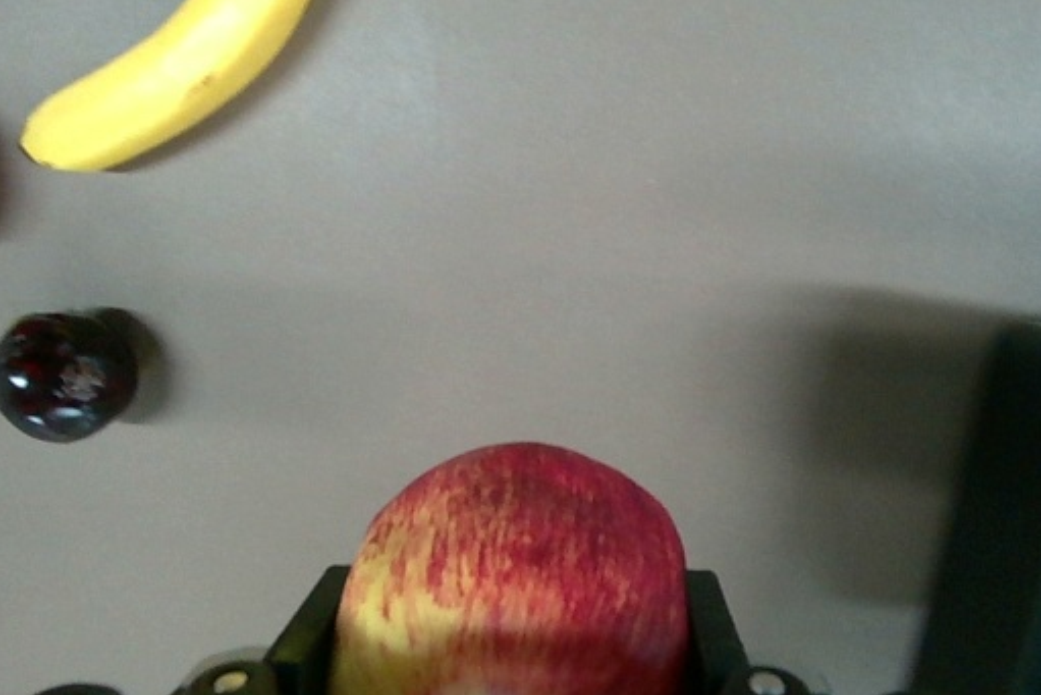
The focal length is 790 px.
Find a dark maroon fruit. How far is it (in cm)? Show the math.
Position in the image: (64, 376)
Edges: (12, 423), (108, 327)
Size in the image = sqrt((108 - 12)^2 + (423 - 327)^2) = 136 px
Actual size ≈ 5.9 cm
Depth = focal length * actual size / size in the image = 790 * 5.9 / 136 = 34.3 cm
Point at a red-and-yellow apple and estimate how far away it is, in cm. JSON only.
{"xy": [514, 620], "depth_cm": 11.8}
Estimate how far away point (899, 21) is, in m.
0.340
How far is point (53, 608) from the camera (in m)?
0.445
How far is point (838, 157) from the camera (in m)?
0.356
